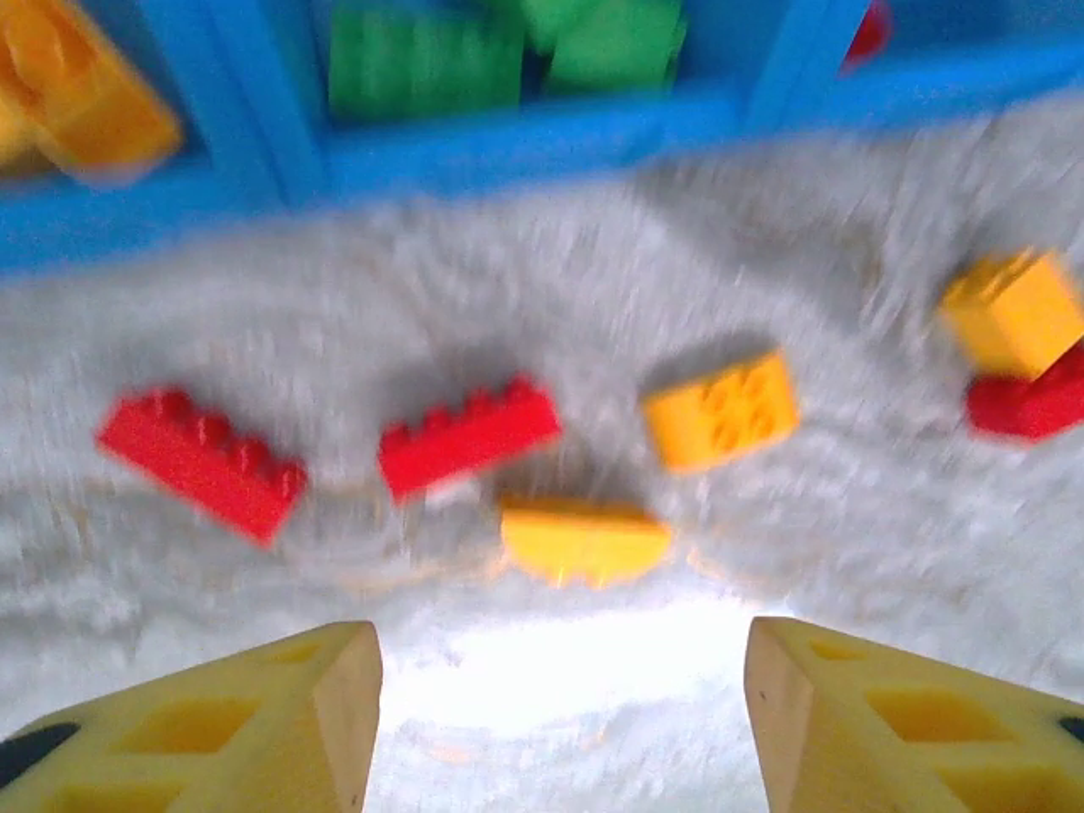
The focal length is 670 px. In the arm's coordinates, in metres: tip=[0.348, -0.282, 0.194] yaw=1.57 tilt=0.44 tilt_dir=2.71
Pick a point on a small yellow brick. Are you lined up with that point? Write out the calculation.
Small yellow brick: pixel (563, 541)
Where the gripper would land: (476, 474)
Gap right in the image: about 0.029 m
Gap up in the image: about -0.020 m
Image right, in the arm's axes = (cos(yaw), sin(yaw)) = (cos(1.57), sin(1.57)) = (0.001, 1.000)
Image up, in the arm's axes = (-sin(yaw), cos(yaw)) = (-1.000, 0.001)
Move = gap right * image right + gap up * image up = 0.029 * (0.001, 1.000) + (-0.020) * (-1.000, 0.001) = (0.020, 0.029) m
New position = tip + move = (0.348, -0.282) + (0.020, 0.029) = (0.368, -0.253) m
Distance to move = sqrt(0.020^2 + 0.029^2) = 0.035 m
Lined up (within 0.02 m)? 0.035 >= 0.02, so no
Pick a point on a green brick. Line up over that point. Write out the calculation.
Green brick: pixel (400, 66)
Where the gripper would land: (476, 474)
Gap right in the image: about -0.026 m
Gap up in the image: about 0.142 m
Image right, in the arm's axes = (cos(yaw), sin(yaw)) = (cos(1.57), sin(1.57)) = (0.001, 1.000)
Image up, in the arm's axes = (-sin(yaw), cos(yaw)) = (-1.000, 0.001)
Move = gap right * image right + gap up * image up = -0.026 * (0.001, 1.000) + 0.142 * (-1.000, 0.001) = (-0.142, -0.026) m
New position = tip + move = (0.348, -0.282) + (-0.142, -0.026) = (0.206, -0.308) m
Distance to move = sqrt((-0.142)^2 + (-0.026)^2) = 0.144 m
Lined up already (within 0.02 m)? 0.144 >= 0.02, so no
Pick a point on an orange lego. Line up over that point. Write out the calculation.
Orange lego: pixel (705, 422)
Where the gripper would land: (476, 474)
Gap right in the image: about 0.087 m
Gap up in the image: about 0.021 m
Image right, in the arm's axes = (cos(yaw), sin(yaw)) = (cos(1.57), sin(1.57)) = (0.001, 1.000)
Image up, in the arm's axes = (-sin(yaw), cos(yaw)) = (-1.000, 0.001)
Move = gap right * image right + gap up * image up = 0.087 * (0.001, 1.000) + 0.021 * (-1.000, 0.001) = (-0.021, 0.087) m
New position = tip + move = (0.348, -0.282) + (-0.021, 0.087) = (0.327, -0.195) m
Distance to move = sqrt((-0.021)^2 + 0.087^2) = 0.089 m
Lined up already (within 0.02 m)? 0.089 >= 0.02, so no
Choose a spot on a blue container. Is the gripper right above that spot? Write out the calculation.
Blue container: pixel (55, 221)
Where the gripper would land: (476, 474)
Gap right in the image: about -0.118 m
Gap up in the image: about 0.082 m
Image right, in the arm's axes = (cos(yaw), sin(yaw)) = (cos(1.57), sin(1.57)) = (0.001, 1.000)
Image up, in the arm's axes = (-sin(yaw), cos(yaw)) = (-1.000, 0.001)
Move = gap right * image right + gap up * image up = -0.118 * (0.001, 1.000) + 0.082 * (-1.000, 0.001) = (-0.082, -0.118) m
New position = tip + move = (0.348, -0.282) + (-0.082, -0.118) = (0.266, -0.400) m
Distance to move = sqrt((-0.082)^2 + (-0.118)^2) = 0.144 m
Lined up (within 0.02 m)? 0.144 >= 0.02, so no
